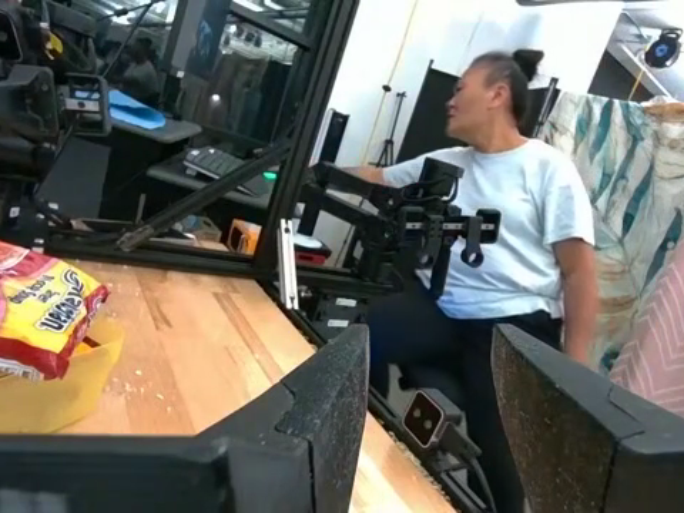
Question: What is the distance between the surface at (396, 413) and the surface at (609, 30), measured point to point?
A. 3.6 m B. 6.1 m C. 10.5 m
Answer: A.

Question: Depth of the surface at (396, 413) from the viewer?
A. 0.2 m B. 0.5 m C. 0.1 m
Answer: B.

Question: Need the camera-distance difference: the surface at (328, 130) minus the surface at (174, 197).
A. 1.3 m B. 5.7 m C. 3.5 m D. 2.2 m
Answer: D.

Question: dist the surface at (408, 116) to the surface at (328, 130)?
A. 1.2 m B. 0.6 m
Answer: B.

